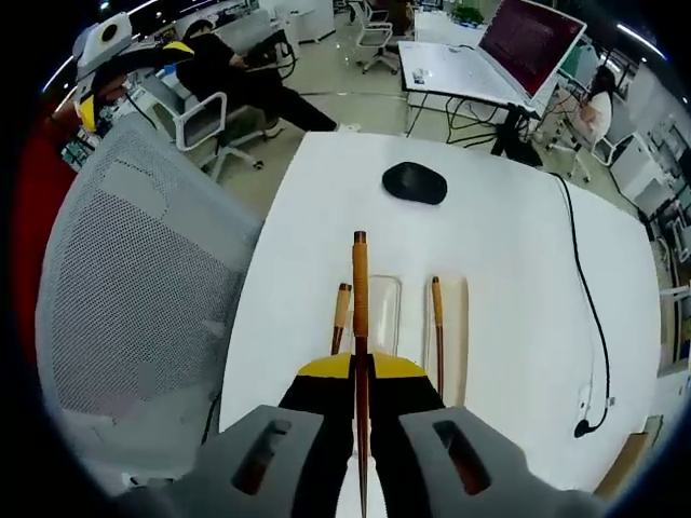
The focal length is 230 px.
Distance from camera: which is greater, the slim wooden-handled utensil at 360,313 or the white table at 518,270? the white table
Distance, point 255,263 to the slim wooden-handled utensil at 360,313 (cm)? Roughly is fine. approximately 23 centimeters
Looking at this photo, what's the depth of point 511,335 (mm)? approximately 246 millimeters
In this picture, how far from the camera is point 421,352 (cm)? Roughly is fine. approximately 25 centimeters
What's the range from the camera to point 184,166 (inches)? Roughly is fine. approximately 8 inches
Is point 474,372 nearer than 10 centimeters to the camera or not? nope
